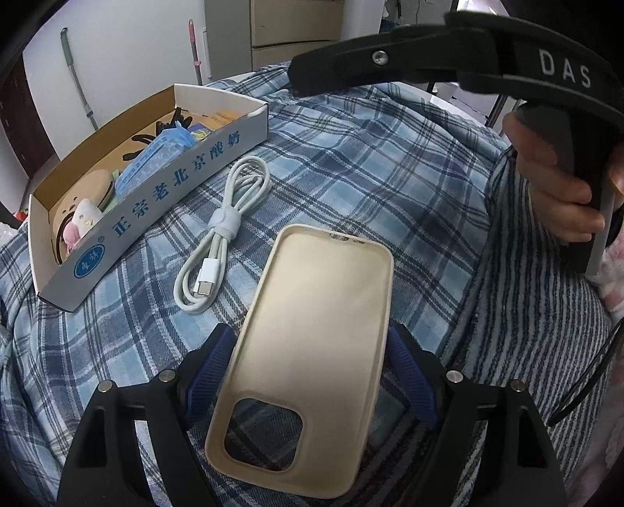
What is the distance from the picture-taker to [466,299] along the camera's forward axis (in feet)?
0.43

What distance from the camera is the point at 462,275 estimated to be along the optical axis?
0.15m

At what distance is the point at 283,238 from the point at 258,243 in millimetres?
17

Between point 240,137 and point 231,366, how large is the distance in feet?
0.58

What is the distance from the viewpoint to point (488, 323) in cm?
10.0

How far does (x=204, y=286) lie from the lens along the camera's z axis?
0.12 metres

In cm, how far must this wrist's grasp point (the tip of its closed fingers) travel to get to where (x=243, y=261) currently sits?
5.7

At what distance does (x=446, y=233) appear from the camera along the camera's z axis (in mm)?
165

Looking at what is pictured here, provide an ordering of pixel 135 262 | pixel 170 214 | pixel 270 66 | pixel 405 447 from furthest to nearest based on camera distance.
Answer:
1. pixel 270 66
2. pixel 170 214
3. pixel 135 262
4. pixel 405 447

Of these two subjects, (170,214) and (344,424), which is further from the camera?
(170,214)

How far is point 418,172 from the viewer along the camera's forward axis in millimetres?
203

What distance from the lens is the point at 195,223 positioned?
6.02 inches

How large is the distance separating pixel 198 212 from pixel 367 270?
12.7cm

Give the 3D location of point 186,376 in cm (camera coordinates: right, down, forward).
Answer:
(-4.5, 4.0, 7.1)

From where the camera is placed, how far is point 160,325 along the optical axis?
117mm

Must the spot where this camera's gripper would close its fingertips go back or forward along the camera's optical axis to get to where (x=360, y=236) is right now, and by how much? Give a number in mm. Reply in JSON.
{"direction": "forward", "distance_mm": 27}

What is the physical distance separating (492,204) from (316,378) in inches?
8.29

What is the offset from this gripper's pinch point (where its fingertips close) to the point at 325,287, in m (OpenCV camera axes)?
(0.008, -0.022, 0.001)

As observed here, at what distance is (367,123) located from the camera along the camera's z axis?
243mm

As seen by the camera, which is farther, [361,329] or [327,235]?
[327,235]

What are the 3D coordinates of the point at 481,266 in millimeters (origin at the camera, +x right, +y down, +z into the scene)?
(120, 2, 139)

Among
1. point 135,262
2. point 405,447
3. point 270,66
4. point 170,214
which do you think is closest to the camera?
point 405,447

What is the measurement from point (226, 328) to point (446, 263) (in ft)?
0.48

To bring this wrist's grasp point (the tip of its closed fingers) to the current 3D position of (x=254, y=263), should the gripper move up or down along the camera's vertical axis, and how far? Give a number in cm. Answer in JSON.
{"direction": "up", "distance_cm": 3.5}

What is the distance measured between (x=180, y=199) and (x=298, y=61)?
14.3 centimetres

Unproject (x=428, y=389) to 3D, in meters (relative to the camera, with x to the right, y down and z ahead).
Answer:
(0.040, 0.043, 0.067)
